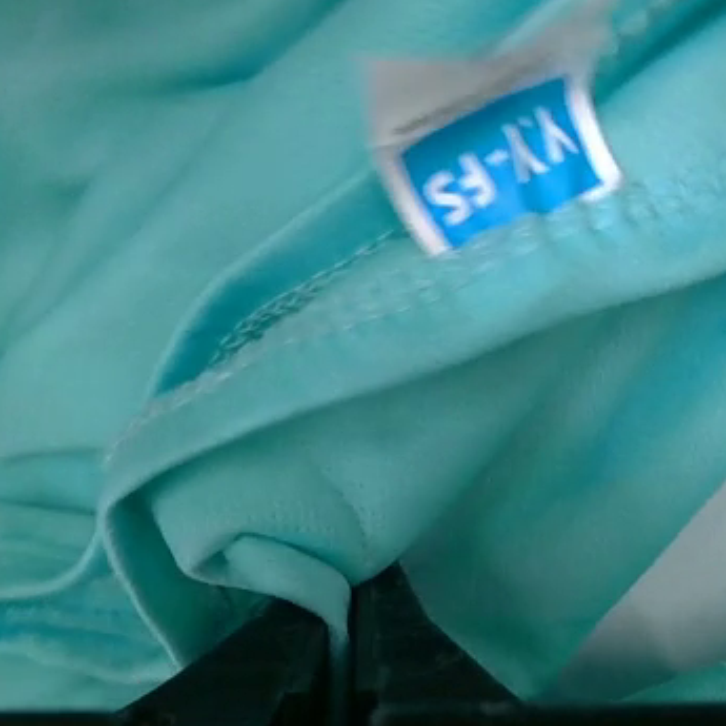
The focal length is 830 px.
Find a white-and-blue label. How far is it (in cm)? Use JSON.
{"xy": [529, 154], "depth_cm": 9.9}
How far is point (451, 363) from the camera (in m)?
0.105
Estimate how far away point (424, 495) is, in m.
0.122
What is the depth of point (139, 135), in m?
0.132
